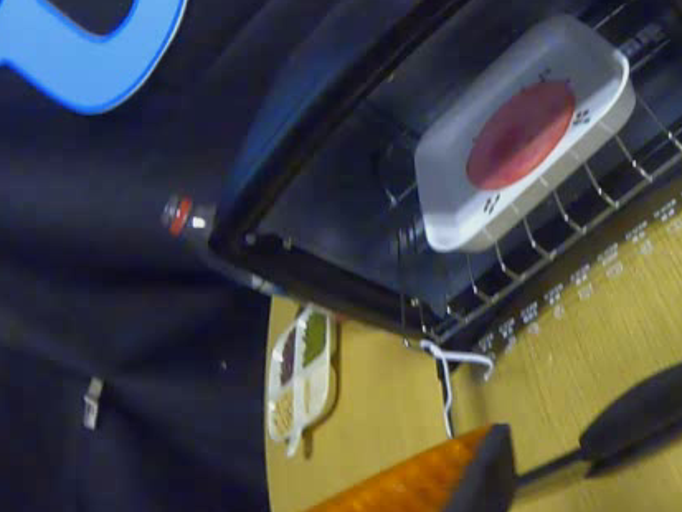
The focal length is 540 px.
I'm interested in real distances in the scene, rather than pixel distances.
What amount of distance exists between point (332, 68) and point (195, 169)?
1.937 feet

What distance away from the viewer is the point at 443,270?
35.6 cm

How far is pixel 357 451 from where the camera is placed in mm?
448

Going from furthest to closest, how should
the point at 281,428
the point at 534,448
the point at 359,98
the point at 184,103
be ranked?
the point at 184,103 → the point at 281,428 → the point at 534,448 → the point at 359,98

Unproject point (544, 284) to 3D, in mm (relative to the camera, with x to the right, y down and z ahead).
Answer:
(128, 22, 325)

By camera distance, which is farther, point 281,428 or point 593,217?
point 281,428

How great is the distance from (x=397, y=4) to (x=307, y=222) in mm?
157

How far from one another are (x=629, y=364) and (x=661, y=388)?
0.150ft

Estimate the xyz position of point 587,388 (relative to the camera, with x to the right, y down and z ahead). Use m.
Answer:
(0.125, 0.085, 0.261)

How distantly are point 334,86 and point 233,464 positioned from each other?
97.0 cm

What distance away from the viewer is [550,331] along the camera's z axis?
30.5 cm

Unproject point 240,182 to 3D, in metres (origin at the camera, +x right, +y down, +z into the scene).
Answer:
(-0.056, -0.041, 0.283)

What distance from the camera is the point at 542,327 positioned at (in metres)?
0.312

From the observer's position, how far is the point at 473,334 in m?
0.333

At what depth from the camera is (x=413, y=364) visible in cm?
42.5

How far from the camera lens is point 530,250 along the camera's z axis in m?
0.294

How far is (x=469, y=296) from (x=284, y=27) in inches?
19.65

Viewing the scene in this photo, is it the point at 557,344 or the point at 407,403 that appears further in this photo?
the point at 407,403

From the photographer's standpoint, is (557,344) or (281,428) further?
(281,428)

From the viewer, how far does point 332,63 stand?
242 millimetres

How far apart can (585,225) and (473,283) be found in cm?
9.0

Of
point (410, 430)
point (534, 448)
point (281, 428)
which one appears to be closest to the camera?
point (534, 448)

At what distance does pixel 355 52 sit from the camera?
0.718 ft
